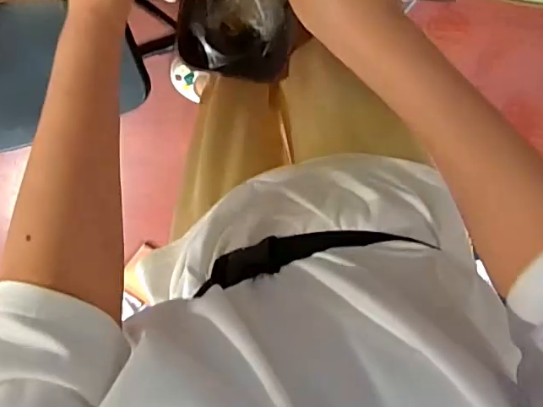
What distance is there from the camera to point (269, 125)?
845 mm

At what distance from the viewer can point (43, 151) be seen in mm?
282

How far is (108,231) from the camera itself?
31.1 centimetres

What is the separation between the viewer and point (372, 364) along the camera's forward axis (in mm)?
250

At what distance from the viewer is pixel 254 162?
70.5 centimetres

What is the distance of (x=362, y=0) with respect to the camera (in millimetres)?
292

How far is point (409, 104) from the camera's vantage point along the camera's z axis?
0.287 meters

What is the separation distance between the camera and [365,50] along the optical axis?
0.959 feet
